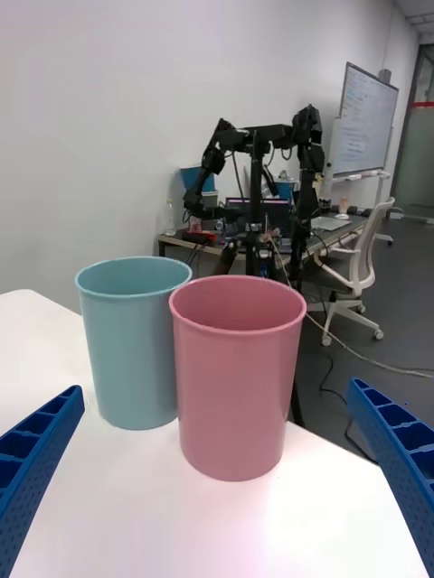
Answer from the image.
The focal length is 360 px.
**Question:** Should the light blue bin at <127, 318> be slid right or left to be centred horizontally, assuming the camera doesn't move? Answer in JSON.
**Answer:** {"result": "right"}

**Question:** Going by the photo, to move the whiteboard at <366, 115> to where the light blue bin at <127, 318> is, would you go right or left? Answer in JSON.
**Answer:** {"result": "left"}

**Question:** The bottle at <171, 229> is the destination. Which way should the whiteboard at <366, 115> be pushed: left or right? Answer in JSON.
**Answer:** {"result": "left"}

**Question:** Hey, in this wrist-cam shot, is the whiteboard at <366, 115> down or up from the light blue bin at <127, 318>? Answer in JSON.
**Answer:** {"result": "up"}

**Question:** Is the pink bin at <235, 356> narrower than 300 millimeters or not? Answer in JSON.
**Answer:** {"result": true}

